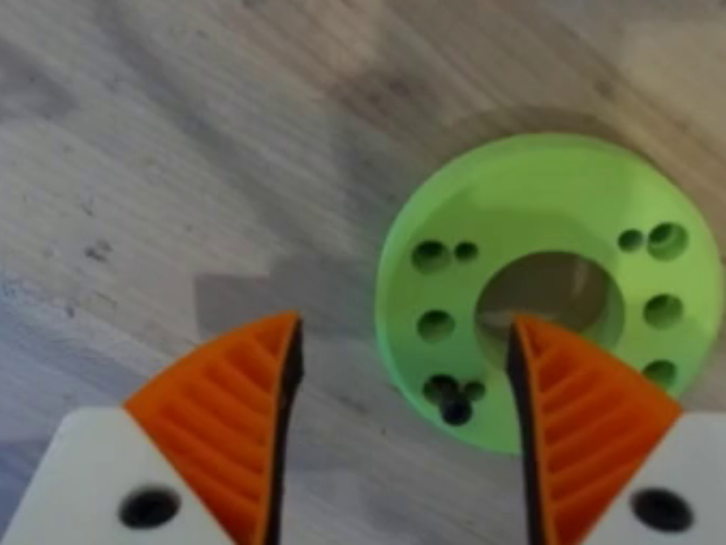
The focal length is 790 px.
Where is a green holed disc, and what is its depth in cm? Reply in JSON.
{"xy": [548, 190], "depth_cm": 18.6}
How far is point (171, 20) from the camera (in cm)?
19.1
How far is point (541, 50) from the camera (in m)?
0.191
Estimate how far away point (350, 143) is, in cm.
20.3
